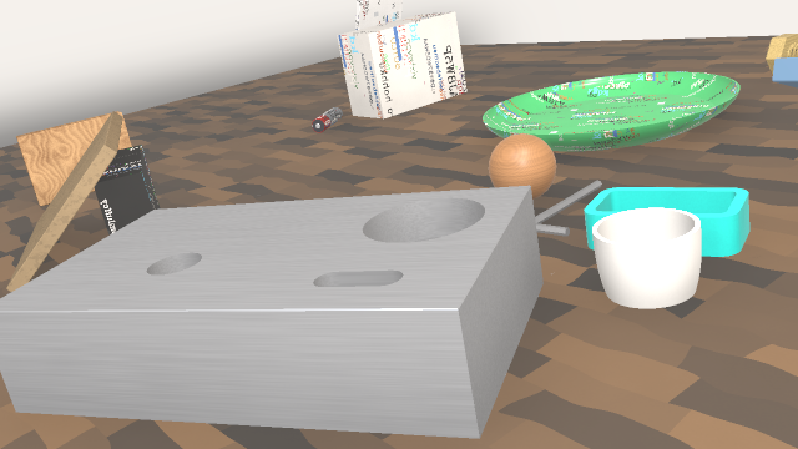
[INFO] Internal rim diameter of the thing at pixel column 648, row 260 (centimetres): 3.9
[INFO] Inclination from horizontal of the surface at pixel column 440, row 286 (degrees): 0
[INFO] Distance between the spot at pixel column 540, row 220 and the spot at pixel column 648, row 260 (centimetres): 12.6
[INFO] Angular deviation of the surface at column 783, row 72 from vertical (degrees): 19
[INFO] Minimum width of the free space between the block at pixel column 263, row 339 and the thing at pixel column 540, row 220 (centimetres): 5.6
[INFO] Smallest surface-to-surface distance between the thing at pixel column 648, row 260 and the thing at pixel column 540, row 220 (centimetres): 5.8
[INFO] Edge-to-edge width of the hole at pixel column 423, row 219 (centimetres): 5.2
